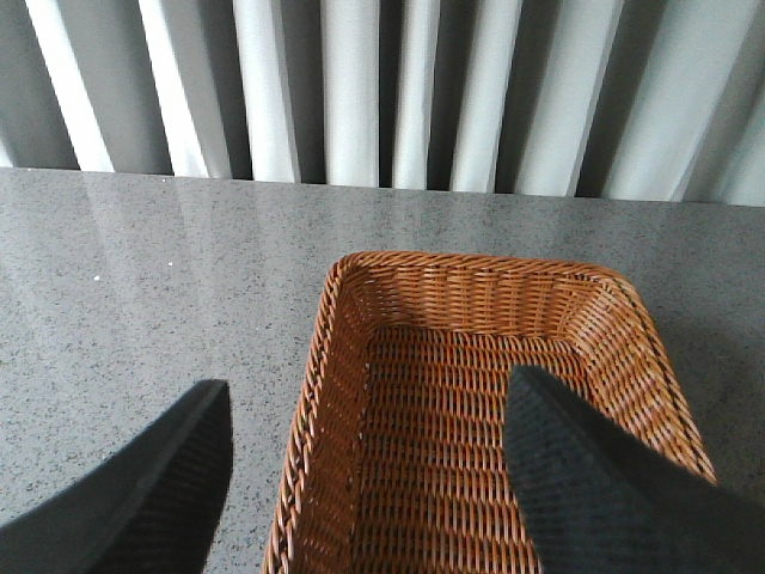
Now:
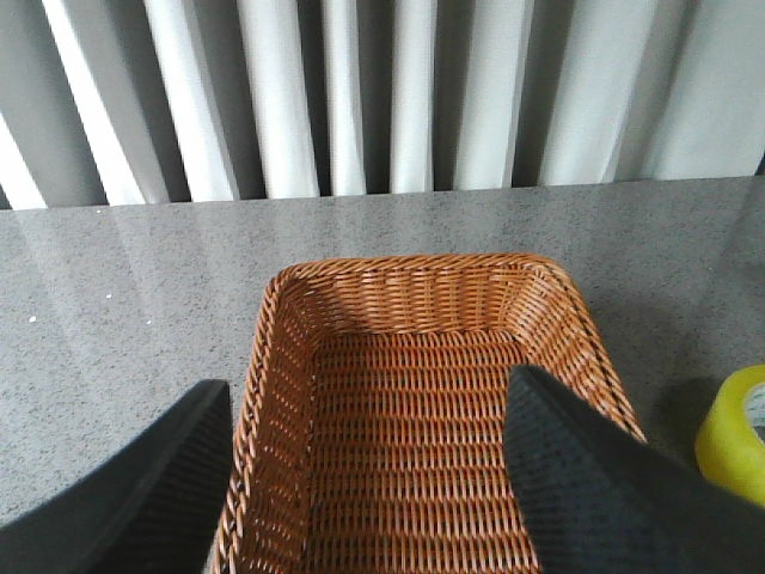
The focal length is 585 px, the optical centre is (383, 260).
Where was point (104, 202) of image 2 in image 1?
[170, 172]
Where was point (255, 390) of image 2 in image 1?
[315, 371]
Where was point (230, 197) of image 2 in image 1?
[291, 180]
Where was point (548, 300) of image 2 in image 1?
[613, 315]
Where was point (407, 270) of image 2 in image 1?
[469, 270]
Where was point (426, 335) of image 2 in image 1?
[482, 336]
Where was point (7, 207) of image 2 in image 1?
[77, 168]
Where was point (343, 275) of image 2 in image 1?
[405, 268]
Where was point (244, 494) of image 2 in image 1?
[303, 471]
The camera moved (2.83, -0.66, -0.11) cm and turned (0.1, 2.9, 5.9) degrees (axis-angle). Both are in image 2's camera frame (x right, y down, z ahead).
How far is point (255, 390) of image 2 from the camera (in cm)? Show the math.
Same point in image 1: (315, 371)
Lens distortion: small
Corrected for the turn = (315, 371) rotated by (-0.1, -2.9, -5.9) degrees = (297, 381)
Shift in x = 297 - 255 = 42 px
Pixels from centre = 297 - 383 = -86 px
Depth = (focal length × move right - pixels from centre × move ahead) / shift = (585 × 2.83 - (-86) × (-0.11)) / 42 = (1655.55 - 9.46) / 42 = 1646.09 / 42 = 39.2 cm
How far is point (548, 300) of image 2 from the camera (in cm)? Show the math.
Same point in image 1: (613, 315)
Lens distortion: small
Corrected for the turn = (613, 315) rotated by (-0.1, -2.9, -5.9) degrees = (584, 293)
Shift in x = 584 - 548 = 36 px
Pixels from centre = 584 - 383 = 201 px
Depth = (focal length × move right - pixels from centre × move ahead) / shift = (585 × 2.83 - 201 × (-0.11)) / 36 = (1655.55 - (-22.11)) / 36 = 1677.66 / 36 = 46.6 cm
